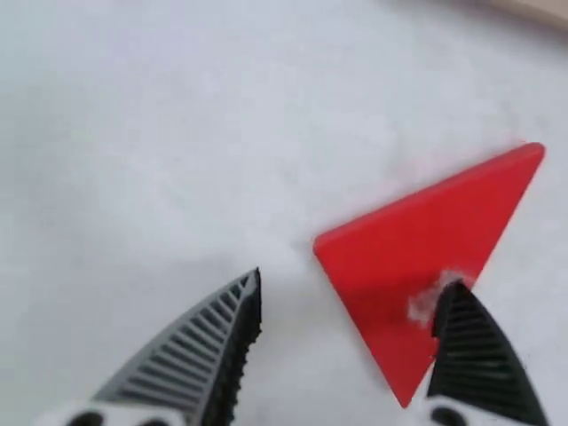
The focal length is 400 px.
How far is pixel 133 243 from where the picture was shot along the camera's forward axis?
5.40 inches

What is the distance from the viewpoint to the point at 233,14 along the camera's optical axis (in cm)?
10.8

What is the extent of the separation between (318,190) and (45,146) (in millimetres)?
87

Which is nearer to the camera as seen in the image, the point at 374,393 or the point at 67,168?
the point at 67,168

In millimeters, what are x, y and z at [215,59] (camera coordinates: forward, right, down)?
(113, -19, -43)

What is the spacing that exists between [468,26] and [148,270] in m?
0.123

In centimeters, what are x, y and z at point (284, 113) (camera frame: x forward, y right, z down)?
(11.7, 0.0, -2.9)

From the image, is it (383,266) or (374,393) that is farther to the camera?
(374,393)

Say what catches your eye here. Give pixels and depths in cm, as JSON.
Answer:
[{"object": "red triangle", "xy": [417, 293], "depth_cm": 12.8}]

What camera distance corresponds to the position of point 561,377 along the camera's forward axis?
143 millimetres

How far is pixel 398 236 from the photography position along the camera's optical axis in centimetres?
12.1

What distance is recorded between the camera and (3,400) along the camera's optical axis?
0.171 meters

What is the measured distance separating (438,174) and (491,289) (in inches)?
1.76

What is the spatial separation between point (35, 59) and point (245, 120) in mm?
63

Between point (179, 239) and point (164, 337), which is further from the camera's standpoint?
point (179, 239)

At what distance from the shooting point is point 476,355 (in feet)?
0.306

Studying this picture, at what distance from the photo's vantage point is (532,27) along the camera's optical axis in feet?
0.340

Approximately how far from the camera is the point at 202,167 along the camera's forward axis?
12.5 centimetres
